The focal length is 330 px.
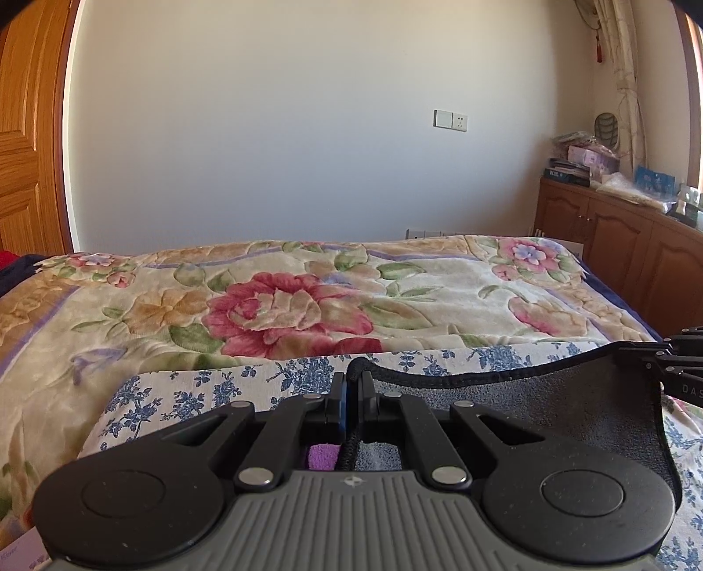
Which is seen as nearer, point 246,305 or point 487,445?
point 487,445

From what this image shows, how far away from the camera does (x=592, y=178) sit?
120.7 centimetres

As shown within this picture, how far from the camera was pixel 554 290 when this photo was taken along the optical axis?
65.4cm

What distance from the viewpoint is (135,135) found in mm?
1149

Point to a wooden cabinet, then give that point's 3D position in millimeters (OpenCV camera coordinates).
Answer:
(615, 237), at (1150, -293, 1078)

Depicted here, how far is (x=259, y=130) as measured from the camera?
127.7cm

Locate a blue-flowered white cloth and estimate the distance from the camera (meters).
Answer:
[198, 387], 0.321 meters

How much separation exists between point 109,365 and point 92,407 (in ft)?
0.264

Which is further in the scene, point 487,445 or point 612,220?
point 612,220

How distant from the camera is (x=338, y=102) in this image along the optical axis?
4.171ft

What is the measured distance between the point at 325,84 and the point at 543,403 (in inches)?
58.85

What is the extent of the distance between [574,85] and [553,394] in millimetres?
2110

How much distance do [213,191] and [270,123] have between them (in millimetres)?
410

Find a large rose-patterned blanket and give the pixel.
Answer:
(286, 308)

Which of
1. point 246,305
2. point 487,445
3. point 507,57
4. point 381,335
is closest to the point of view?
point 487,445

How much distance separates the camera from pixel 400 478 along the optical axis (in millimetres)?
60

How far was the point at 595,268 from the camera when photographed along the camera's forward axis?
1225 millimetres

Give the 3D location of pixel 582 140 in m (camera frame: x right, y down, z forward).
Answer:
(1.191, -0.856, 1.241)

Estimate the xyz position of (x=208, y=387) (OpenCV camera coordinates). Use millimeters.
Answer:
(-160, 91, 324)

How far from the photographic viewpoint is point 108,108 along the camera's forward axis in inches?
40.82

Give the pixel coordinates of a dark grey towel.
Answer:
(549, 409)
